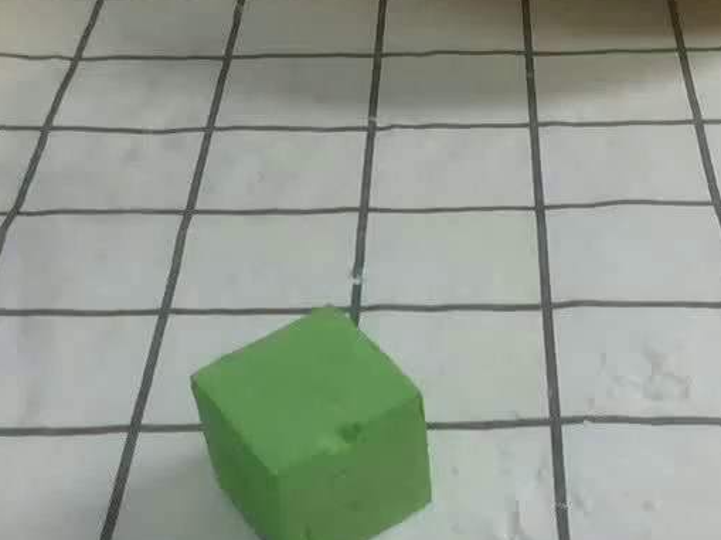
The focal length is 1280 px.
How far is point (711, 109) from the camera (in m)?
0.38
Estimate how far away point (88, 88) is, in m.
0.40
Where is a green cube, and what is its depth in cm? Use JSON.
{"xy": [313, 438], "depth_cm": 24.4}
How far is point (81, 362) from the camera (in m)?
0.31
